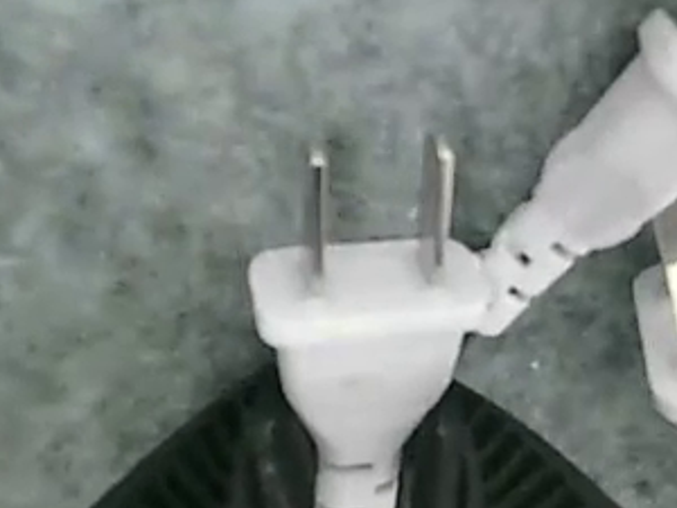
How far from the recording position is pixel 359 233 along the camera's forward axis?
11.1 cm

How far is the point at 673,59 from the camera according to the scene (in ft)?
0.336

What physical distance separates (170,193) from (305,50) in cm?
2.0

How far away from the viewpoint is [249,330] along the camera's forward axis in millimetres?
115

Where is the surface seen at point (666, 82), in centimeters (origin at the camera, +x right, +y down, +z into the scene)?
(3.4, -1.8, 10.3)

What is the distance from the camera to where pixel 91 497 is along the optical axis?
119mm

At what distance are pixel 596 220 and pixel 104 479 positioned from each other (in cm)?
6.3

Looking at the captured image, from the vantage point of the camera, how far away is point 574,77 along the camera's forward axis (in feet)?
0.367

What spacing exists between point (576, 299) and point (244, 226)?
0.145ft

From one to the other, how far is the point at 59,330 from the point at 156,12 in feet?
0.114

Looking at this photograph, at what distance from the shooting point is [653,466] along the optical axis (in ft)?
0.464

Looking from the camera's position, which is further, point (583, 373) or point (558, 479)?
point (583, 373)

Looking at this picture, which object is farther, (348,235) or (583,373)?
(583,373)

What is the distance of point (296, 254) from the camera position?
0.359ft

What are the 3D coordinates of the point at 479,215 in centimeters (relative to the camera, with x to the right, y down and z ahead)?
(1.6, -0.4, 11.7)

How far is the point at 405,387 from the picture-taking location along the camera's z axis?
0.365 ft

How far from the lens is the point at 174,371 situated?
4.53 inches

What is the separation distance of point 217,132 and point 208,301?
1.9 cm

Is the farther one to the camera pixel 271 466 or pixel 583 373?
pixel 583 373

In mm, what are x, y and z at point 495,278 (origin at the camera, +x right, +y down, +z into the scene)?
(19, 3, 120)
